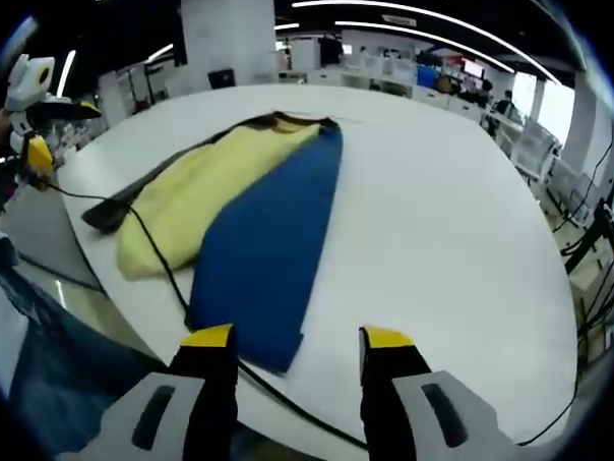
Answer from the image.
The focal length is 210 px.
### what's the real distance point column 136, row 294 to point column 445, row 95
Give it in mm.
Around 2524 millimeters.

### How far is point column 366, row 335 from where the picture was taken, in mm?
About 90 millimeters from the camera.

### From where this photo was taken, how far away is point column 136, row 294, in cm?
Roughly 16.0 centimeters from the viewpoint.

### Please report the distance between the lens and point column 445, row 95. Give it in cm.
Point column 445, row 95 sits about 151.4 centimeters away.

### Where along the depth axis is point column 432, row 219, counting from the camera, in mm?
Depth: 231 millimeters.

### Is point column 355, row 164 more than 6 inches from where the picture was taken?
Yes

